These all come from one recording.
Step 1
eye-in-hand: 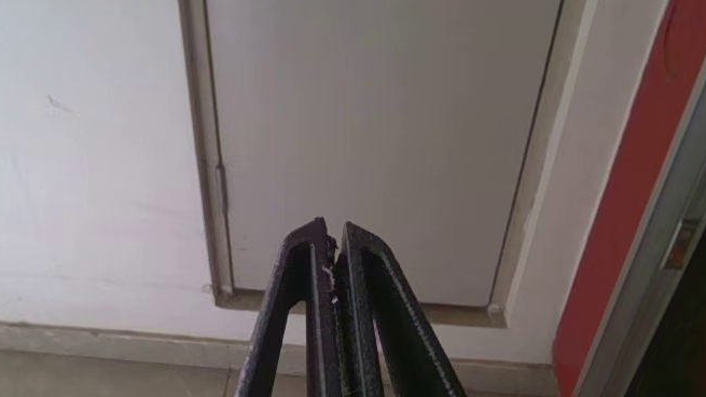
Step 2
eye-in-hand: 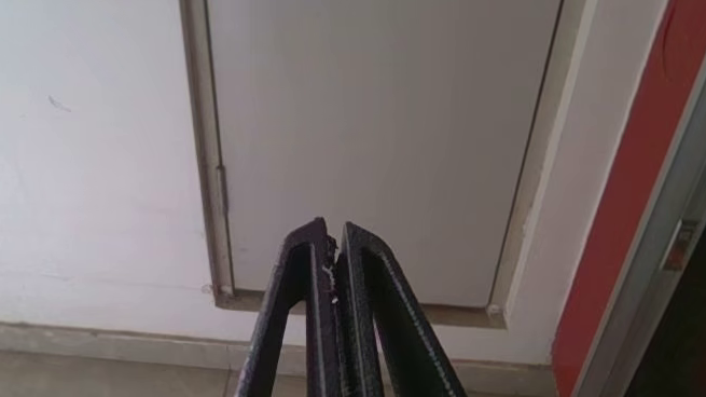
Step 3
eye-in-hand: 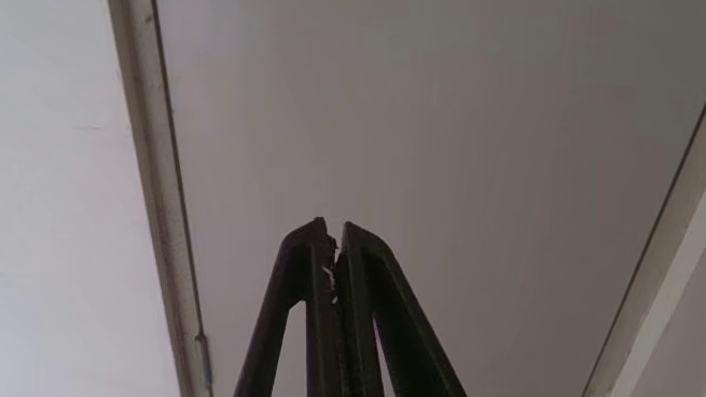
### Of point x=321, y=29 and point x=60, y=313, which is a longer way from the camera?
point x=60, y=313

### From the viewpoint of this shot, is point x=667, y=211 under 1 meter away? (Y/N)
Y

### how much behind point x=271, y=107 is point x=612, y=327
0.16 meters

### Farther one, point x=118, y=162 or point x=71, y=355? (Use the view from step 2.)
point x=71, y=355

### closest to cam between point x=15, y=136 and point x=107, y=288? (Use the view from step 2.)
point x=15, y=136

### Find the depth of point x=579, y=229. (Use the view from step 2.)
1.22 meters

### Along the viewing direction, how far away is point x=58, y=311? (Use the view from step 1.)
1.41 meters

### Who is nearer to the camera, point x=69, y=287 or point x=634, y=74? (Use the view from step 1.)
point x=634, y=74

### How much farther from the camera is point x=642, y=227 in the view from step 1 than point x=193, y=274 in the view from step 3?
0.15 meters

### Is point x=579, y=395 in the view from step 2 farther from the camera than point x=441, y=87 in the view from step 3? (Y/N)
Y

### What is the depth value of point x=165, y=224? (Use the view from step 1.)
1.25 meters

